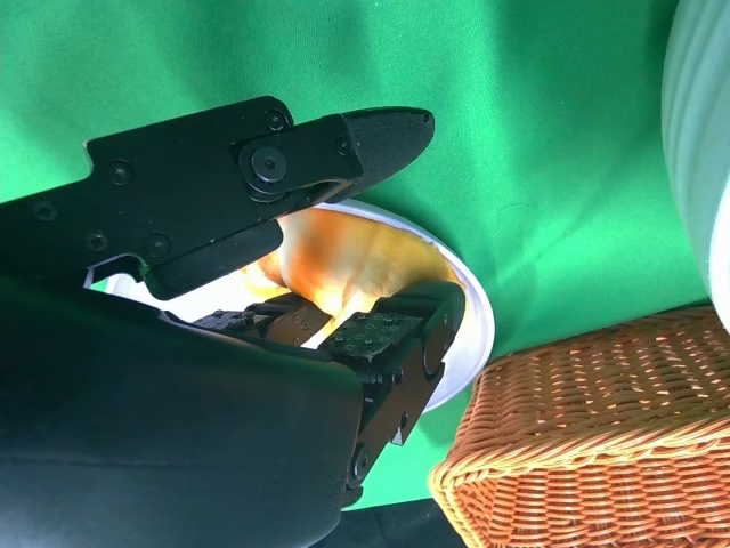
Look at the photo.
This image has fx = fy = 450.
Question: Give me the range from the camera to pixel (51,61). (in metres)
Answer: Approximately 0.152 m.

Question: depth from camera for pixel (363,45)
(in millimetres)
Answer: Approximately 149 mm.

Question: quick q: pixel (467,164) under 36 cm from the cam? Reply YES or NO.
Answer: YES

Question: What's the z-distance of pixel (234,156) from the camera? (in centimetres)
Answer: About 7.8 cm.

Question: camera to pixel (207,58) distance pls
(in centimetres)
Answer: Pixel (207,58) sits about 15.2 cm away.

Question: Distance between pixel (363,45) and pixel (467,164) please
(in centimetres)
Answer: About 6.2 cm, straight-line.

